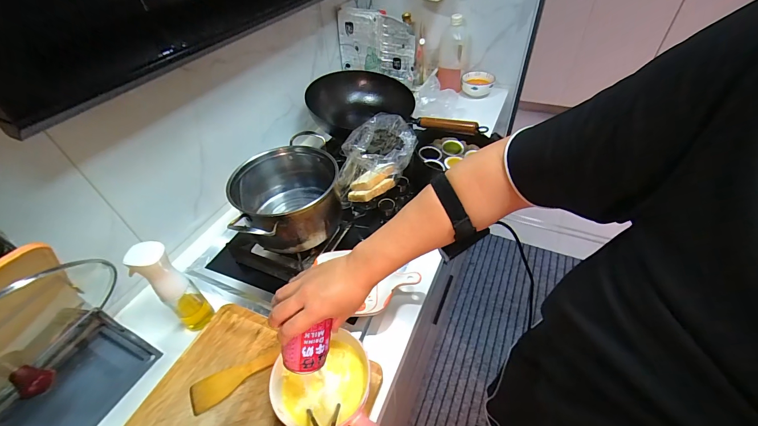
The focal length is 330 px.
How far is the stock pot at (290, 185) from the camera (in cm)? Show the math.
Opposite edges: (295, 134), (295, 253)
Real size ≈ 26.3 cm
Size in the image = 253 - 134 = 119 px
Depth = focal length × real size / size in the image = 330 × 26.3 / 119 = 72.9 cm
